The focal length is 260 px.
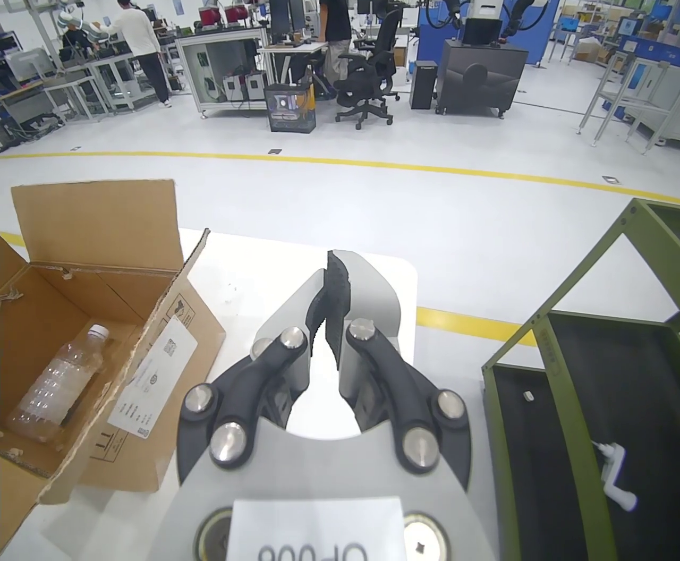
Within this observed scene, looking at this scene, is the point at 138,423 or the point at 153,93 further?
the point at 153,93

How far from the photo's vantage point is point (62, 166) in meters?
2.594

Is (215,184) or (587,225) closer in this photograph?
(587,225)

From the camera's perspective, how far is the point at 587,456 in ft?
1.347

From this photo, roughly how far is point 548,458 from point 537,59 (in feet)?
23.012

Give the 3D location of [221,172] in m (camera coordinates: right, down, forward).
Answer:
(-0.933, -0.859, 2.174)

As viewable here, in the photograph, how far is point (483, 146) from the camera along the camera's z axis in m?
2.309

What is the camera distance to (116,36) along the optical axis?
11.524ft

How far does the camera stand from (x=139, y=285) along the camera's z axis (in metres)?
0.368

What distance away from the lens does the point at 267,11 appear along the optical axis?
2682 mm

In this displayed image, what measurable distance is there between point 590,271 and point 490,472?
3.971ft

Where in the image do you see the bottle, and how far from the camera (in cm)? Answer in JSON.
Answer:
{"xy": [59, 377], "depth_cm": 36.9}

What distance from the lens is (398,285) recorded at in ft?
1.646

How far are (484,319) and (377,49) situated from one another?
8.703ft

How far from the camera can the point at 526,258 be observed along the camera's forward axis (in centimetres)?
134.7

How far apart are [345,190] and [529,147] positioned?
76.19 inches

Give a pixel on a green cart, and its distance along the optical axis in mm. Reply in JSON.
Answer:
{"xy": [584, 399], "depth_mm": 487}

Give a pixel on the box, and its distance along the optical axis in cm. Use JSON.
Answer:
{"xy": [96, 228], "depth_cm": 34.2}

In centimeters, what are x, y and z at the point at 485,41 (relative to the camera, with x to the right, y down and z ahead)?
(167.9, -248.3, 248.4)

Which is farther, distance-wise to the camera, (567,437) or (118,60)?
(118,60)
